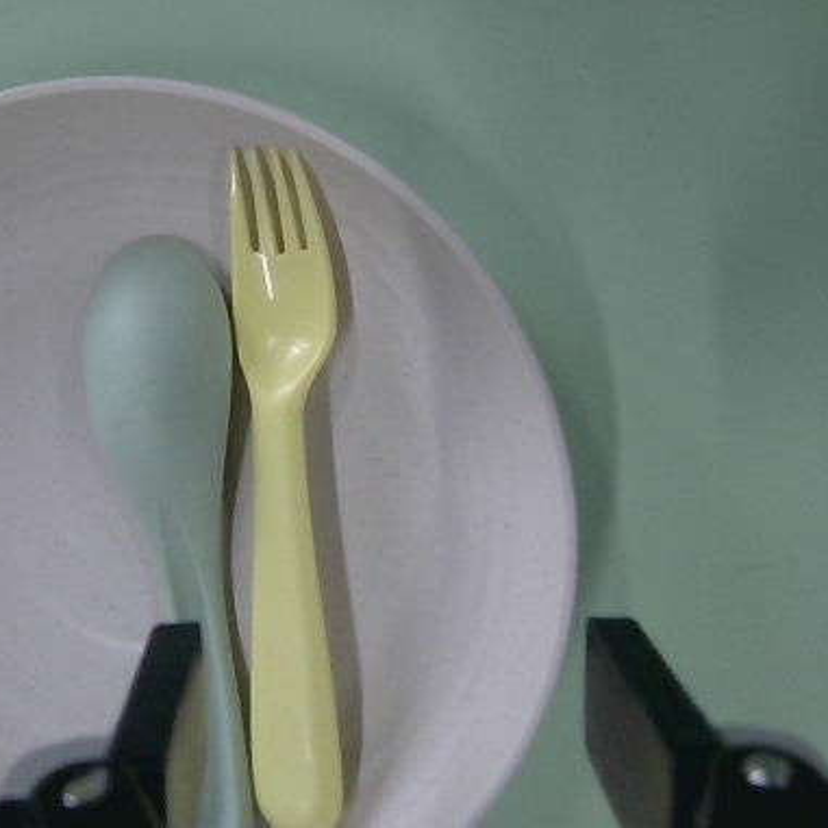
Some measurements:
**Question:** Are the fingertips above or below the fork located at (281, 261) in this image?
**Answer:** Below

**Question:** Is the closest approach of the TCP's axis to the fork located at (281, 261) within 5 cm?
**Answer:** Nope

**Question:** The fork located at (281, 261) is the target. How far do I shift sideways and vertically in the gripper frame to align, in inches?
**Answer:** Left by 0.8 in, up by 2.4 in

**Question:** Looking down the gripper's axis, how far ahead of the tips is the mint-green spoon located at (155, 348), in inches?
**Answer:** 2.7 in

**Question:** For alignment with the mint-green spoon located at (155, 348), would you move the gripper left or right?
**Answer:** Left

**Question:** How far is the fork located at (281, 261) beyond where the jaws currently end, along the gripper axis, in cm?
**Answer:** 7.5 cm

